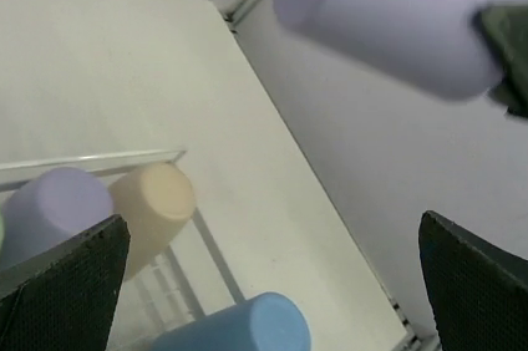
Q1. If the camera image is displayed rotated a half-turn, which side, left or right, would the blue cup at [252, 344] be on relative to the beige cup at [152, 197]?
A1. Left

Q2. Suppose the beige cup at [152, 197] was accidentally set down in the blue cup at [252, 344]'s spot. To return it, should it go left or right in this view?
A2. Left

